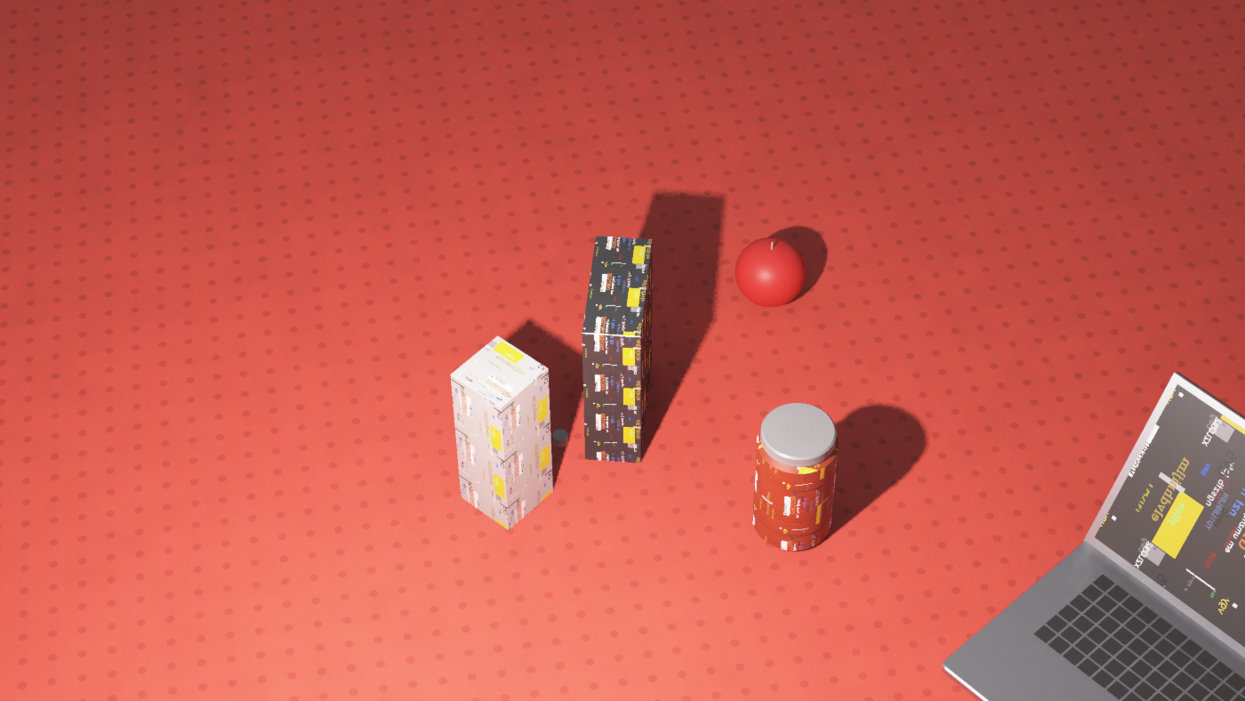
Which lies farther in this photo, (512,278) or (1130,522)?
(512,278)

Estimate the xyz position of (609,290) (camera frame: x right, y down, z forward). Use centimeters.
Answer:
(-1.4, -6.3, 248.8)

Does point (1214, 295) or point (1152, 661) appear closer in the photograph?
point (1152, 661)

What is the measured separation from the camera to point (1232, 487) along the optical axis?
7.835 feet

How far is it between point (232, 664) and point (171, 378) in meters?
0.41

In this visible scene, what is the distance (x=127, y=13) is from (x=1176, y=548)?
5.082 feet

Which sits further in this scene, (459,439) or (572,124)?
(572,124)

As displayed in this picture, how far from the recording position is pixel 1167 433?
7.965 ft

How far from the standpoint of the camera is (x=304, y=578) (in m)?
2.49

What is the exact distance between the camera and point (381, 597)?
247.2cm

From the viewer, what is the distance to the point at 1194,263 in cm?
279.9

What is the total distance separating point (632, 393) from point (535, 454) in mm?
122

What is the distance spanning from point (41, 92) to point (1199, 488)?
1.54m

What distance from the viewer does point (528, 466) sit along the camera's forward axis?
8.179ft

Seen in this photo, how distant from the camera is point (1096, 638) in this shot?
7.930ft

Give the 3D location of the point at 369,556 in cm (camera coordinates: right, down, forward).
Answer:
(-26.9, 21.9, 250.8)

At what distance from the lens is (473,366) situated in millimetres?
2421
